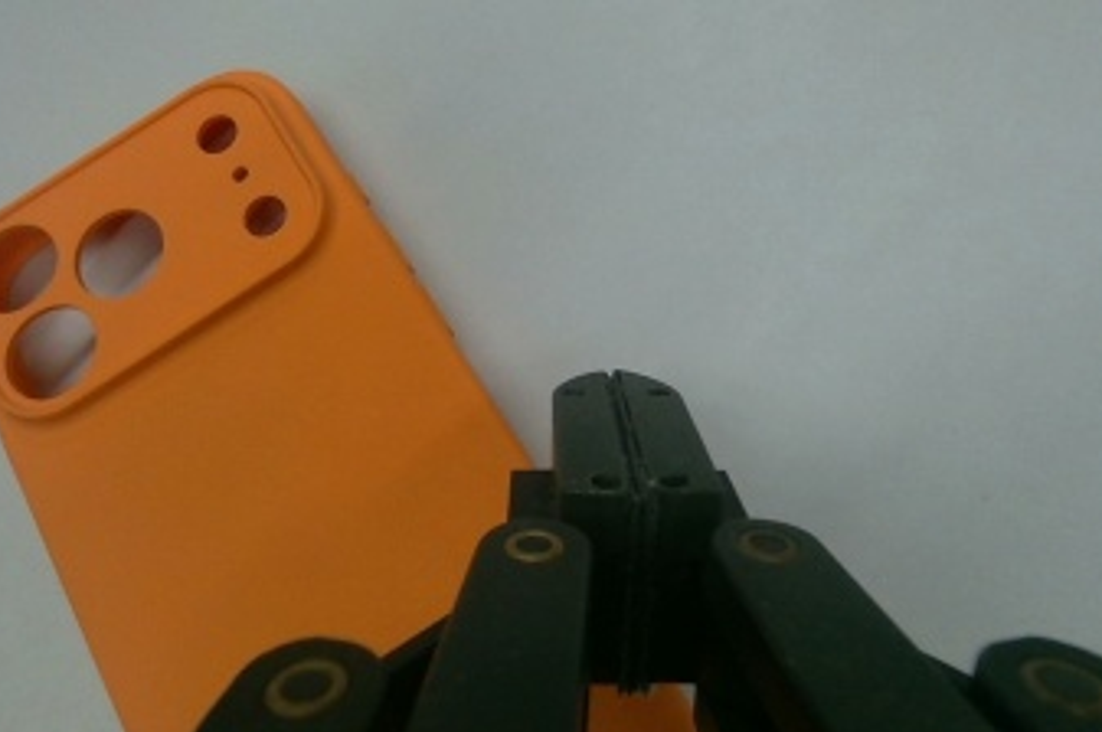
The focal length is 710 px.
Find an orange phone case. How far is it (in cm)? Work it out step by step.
Location: (263, 449)
Endpoints: (35, 514), (424, 292)
Apparent span = √((424 − 35)² + (514 − 292)²) = 448 px
Actual span ≈ 7.7 cm
Distance = focal length × actual span / apparent span = 710 × 7.7 / 448 = 12.2 cm
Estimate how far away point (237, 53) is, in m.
0.149
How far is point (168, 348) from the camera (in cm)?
12.3
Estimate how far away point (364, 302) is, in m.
0.121
